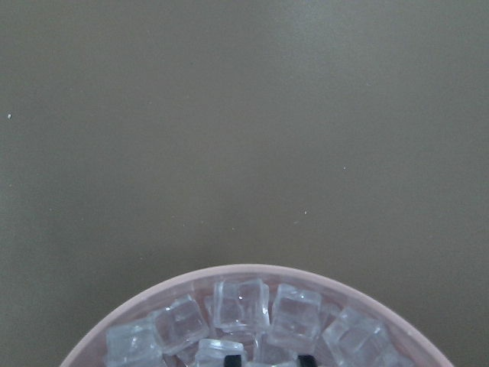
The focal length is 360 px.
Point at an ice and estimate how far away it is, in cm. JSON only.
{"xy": [294, 330], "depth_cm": 17.6}
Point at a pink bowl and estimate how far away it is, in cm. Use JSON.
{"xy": [89, 352], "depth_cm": 16.7}
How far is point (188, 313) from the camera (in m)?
0.181
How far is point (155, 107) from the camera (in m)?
0.282
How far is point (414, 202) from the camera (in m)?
0.240
